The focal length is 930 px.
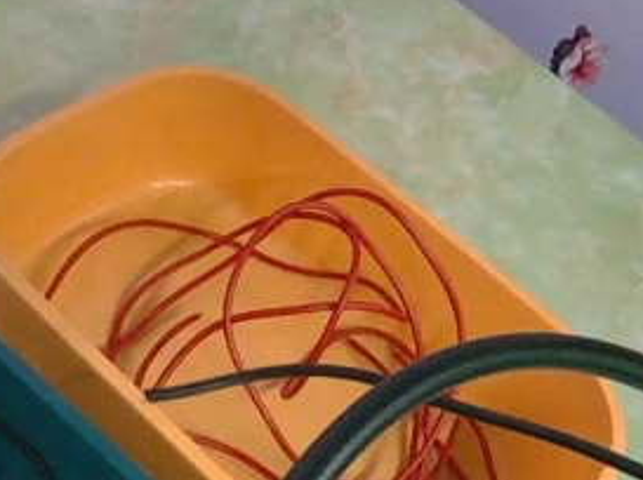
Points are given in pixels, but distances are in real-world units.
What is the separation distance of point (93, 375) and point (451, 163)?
0.980 ft

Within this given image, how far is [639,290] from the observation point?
1.724ft

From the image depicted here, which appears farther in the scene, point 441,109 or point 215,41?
point 441,109

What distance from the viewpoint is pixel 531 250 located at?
513mm

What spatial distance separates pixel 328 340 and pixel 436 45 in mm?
274

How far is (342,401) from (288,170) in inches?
4.14

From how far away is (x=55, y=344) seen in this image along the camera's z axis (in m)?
0.30

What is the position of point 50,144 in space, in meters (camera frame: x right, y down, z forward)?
(-0.106, -0.037, 0.353)

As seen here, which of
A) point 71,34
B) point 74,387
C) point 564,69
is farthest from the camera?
point 564,69

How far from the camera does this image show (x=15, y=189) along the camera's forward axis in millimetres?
344

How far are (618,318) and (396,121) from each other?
0.16 metres

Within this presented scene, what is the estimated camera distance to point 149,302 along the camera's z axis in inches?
15.28

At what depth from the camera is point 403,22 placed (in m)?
0.62

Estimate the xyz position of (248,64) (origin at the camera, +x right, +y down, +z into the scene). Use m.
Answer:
(-0.043, -0.099, 0.530)

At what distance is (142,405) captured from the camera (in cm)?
28.5

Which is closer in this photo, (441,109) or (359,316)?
(359,316)

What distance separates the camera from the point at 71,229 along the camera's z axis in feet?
1.28

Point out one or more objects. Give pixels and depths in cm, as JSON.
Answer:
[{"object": "orange bin", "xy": [90, 175], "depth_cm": 39.0}]
